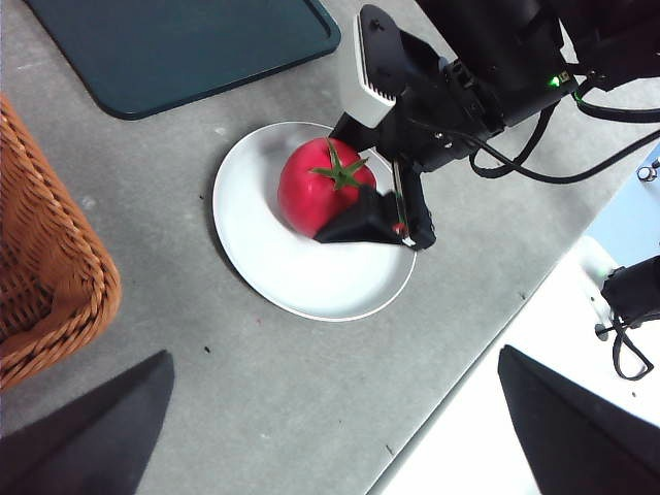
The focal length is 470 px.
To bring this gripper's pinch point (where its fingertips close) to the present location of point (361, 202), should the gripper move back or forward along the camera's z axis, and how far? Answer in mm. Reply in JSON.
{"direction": "forward", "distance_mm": 211}

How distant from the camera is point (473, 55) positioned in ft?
0.89

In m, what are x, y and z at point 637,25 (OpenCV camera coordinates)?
(0.149, -0.111, 0.232)

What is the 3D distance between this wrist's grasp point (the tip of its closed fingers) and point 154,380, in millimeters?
46

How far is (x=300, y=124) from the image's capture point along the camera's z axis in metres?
0.43

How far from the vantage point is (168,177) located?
375 millimetres

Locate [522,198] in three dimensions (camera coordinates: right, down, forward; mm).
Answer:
(216, -58, 550)

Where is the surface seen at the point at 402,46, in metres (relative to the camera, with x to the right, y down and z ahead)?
(0.039, -0.121, 0.284)

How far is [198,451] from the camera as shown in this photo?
311 mm

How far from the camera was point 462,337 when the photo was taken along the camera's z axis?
0.44m

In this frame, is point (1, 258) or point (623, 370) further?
point (623, 370)

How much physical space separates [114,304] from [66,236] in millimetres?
48

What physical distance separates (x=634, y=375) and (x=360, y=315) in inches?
13.45

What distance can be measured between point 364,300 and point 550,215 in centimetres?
29.2

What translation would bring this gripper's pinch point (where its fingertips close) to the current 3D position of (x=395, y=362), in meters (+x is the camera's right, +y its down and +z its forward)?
(0.048, 0.068, 0.274)

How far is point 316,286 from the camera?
389mm

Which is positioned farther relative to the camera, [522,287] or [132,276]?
[522,287]

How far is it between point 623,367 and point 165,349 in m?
0.47

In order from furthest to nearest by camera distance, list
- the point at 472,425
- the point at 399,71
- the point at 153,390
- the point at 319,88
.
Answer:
the point at 319,88 → the point at 472,425 → the point at 399,71 → the point at 153,390

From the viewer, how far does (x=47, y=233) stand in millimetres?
278

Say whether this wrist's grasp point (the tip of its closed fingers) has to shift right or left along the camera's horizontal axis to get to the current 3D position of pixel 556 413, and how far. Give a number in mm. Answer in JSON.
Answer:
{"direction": "right", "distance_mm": 42}

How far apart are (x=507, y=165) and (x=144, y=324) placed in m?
0.29

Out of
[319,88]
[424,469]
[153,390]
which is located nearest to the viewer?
[153,390]

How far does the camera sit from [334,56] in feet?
1.67

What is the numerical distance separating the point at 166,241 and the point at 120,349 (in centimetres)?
8.4

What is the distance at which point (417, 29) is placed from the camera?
23.26 inches

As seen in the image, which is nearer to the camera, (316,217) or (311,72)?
(316,217)
